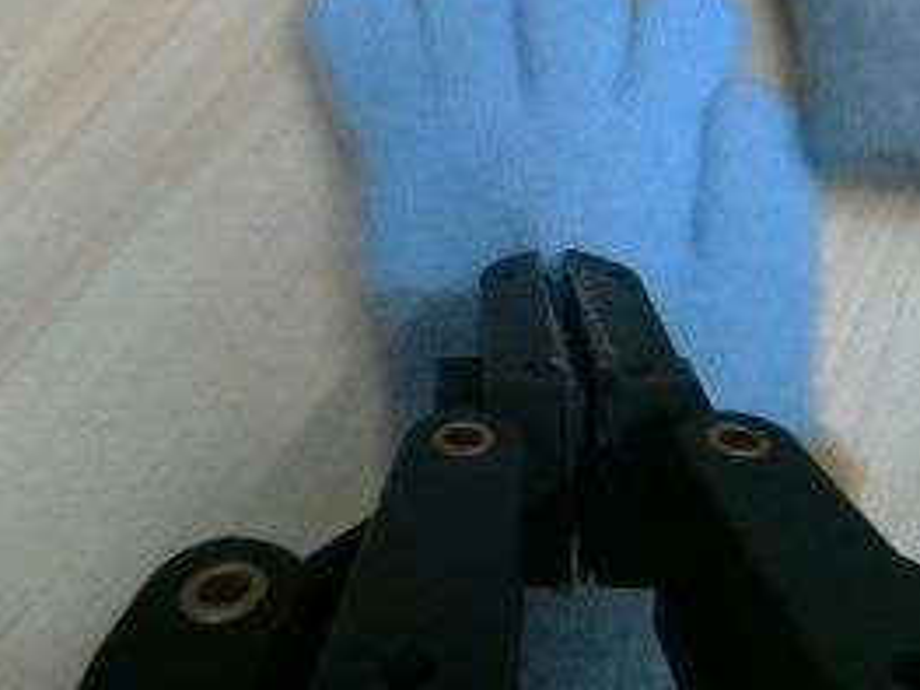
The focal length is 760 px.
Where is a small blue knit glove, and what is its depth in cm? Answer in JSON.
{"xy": [550, 127], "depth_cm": 11.6}
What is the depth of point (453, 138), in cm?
11.3
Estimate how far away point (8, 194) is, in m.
0.12
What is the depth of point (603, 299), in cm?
9.2
